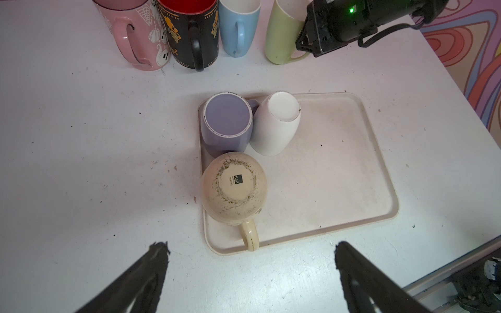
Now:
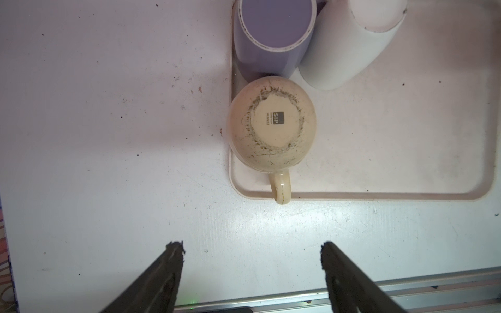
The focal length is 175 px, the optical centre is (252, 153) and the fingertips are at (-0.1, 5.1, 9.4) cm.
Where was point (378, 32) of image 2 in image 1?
[289, 121]
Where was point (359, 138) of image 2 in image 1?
[303, 186]
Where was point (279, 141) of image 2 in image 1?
[241, 195]
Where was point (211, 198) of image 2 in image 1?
[189, 265]
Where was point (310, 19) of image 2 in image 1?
[249, 117]
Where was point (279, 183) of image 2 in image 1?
[247, 231]
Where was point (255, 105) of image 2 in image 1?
[220, 172]
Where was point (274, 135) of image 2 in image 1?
[237, 191]
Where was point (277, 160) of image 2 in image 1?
[242, 210]
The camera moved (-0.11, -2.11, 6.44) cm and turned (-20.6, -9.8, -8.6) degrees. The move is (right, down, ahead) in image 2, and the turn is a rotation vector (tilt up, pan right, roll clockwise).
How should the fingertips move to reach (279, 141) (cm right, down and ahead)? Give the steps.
In image 1: (241, 195)
Lens distortion: small, but non-square pixels can throw off triangulation
Depth ≈ 16.4 cm
Right of the camera = (x − centre x) × depth / focal length = (279 − 252) × 16.4 / 175 = 2.5 cm
Down from the camera = (y − centre y) × depth / focal length = (141 − 153) × 16.4 / 175 = -1.1 cm
From the fingertips = (right, down, depth) − fingertips = (2.5, -1.1, 16.4) − (-0.1, 5.1, 9.4) = (2.6, -6.2, 7.0) cm
Would the fingertips close on that exact spot? no
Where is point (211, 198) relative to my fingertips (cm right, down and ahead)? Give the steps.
In image 1: (189, 265)
Lens distortion: small, but non-square pixels can throw off triangulation
Depth ≈ 25.8 cm
Right of the camera ≈ -6.0 cm
Down from the camera ≈ 6.2 cm
From the fingertips = (right, down, depth) − fingertips = (-6.0, 6.2, 25.8) − (-0.1, 5.1, 9.4) = (-5.9, 1.1, 16.4) cm
Would the fingertips close on that exact spot? no
